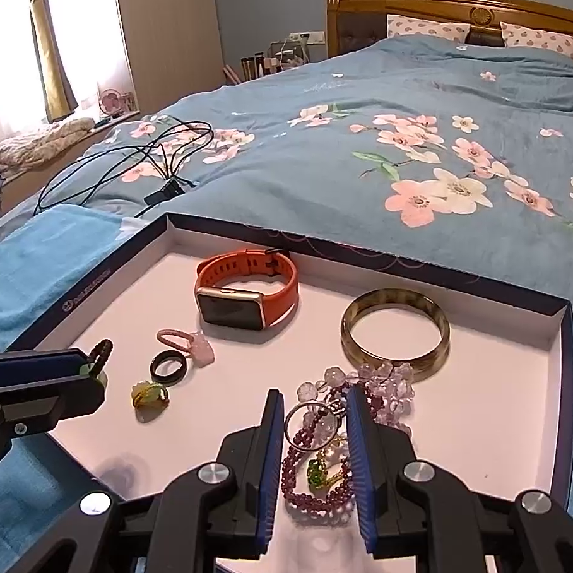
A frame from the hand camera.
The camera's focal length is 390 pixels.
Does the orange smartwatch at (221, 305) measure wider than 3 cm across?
yes

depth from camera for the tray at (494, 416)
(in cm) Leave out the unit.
17.2

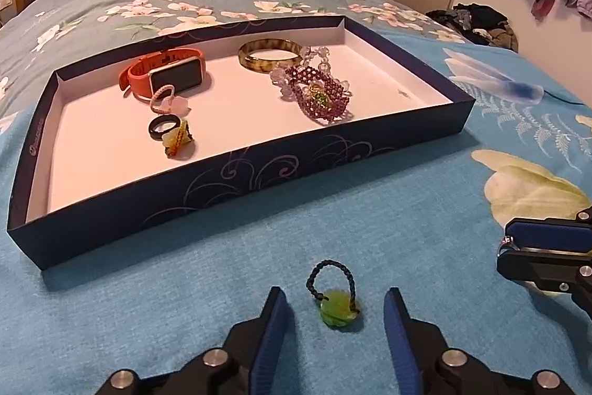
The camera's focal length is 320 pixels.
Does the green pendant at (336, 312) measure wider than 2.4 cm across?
no

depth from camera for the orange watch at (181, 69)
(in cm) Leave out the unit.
19.9

